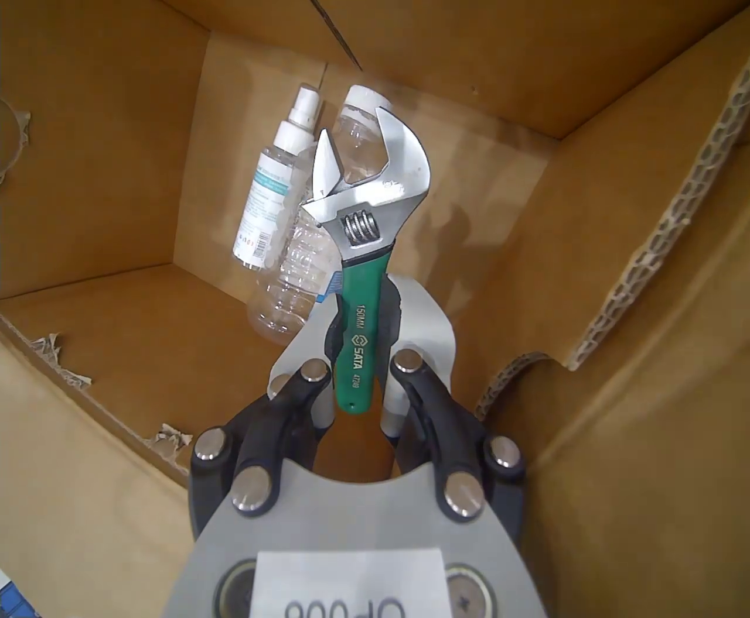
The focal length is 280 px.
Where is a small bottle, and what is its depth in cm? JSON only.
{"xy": [269, 187], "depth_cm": 20.2}
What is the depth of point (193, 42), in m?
0.214
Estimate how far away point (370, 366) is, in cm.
13.5
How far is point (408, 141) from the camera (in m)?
0.096
